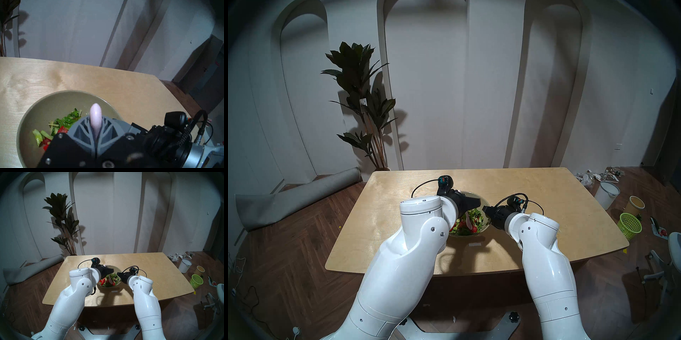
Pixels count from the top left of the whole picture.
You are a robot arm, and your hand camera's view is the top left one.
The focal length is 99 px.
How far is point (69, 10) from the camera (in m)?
1.26
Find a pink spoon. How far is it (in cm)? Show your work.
Position in the image: (95, 121)
Endpoints: (94, 103), (97, 137)
Size in the image = √((97 - 94)² + (137 - 103)²) = 34 px
Real size ≈ 3.7 cm
Distance from the camera = focal length × real size / size in the image = 99 × 3.7 / 34 = 10.8 cm
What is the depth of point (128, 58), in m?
2.25
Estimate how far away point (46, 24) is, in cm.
131.8
